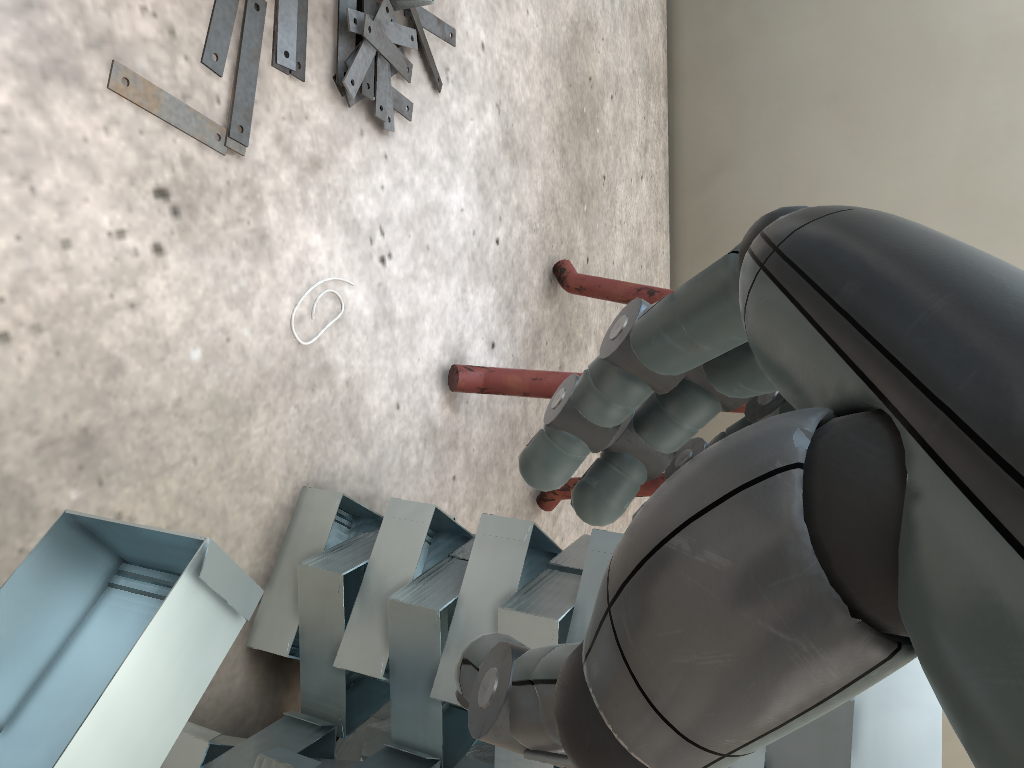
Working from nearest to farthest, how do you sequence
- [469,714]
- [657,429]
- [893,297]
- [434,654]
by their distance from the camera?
[893,297] < [469,714] < [657,429] < [434,654]

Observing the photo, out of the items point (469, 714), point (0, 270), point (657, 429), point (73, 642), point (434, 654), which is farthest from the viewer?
point (434, 654)

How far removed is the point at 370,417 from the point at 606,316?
0.766 m

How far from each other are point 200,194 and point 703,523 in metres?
0.531

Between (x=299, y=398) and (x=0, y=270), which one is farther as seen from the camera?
(x=299, y=398)

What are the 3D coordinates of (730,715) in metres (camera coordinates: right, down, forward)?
(0.028, 0.042, 0.093)

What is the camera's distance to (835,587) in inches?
3.25

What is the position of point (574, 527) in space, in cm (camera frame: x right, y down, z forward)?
(11.3, 25.9, 132.5)

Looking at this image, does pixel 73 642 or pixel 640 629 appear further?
pixel 73 642

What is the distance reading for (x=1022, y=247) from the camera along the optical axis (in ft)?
5.032

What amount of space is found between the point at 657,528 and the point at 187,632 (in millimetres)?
253

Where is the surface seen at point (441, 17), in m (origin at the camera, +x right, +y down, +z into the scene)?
(-0.078, -0.405, 0.812)

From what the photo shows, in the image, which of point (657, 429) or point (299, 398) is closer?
point (657, 429)

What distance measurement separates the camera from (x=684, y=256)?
6.014ft

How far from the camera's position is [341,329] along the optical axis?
689mm

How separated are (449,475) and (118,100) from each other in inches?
21.45

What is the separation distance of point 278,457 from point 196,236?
0.639ft

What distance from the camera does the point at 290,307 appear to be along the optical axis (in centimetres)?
62.5

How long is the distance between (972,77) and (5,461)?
174.0cm

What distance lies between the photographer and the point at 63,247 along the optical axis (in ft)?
1.458

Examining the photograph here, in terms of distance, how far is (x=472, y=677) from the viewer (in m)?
0.171

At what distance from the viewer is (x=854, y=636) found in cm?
8.2

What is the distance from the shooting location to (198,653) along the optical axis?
294 mm
